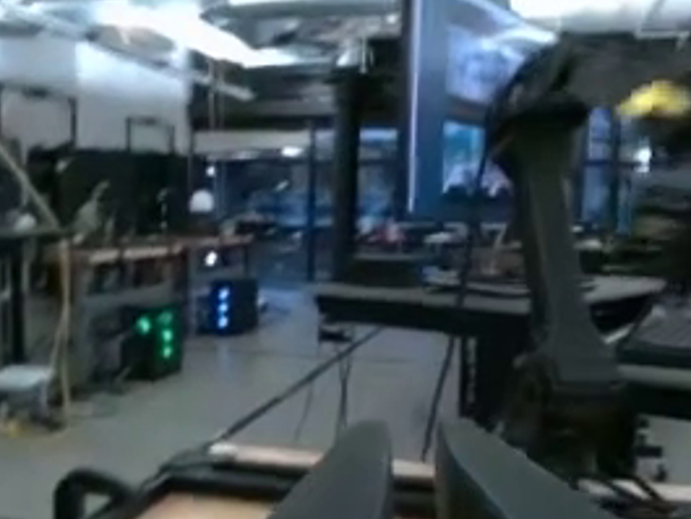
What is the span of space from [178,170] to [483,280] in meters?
4.279

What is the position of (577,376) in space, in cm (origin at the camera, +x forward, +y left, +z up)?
(72.0, -19.7, -10.1)

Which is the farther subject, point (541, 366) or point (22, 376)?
point (22, 376)

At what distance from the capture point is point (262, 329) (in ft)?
19.462

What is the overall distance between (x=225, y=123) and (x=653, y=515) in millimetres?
5181

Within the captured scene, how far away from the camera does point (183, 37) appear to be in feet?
18.872

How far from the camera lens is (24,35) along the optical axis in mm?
5705

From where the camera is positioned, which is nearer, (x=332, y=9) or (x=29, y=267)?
(x=29, y=267)

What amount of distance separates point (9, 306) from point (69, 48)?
2.132 metres

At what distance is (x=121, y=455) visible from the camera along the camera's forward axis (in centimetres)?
353.8

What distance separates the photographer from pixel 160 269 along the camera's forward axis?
5223mm

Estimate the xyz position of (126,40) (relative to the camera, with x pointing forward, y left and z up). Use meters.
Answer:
(5.769, 1.492, 1.479)

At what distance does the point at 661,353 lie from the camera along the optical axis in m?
1.151

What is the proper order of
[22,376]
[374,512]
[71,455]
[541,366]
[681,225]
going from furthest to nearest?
1. [22,376]
2. [71,455]
3. [541,366]
4. [681,225]
5. [374,512]

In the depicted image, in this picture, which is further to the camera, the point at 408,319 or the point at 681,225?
the point at 408,319

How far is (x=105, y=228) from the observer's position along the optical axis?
4723mm

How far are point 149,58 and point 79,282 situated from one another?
6.385ft

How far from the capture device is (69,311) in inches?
175.87

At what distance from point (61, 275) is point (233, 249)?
1.337 metres

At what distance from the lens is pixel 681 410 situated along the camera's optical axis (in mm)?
1078

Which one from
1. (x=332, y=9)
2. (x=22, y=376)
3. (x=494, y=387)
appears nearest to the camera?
(x=494, y=387)

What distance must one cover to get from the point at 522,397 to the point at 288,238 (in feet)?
16.463

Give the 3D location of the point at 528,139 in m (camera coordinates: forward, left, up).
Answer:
(0.795, -0.169, 0.110)
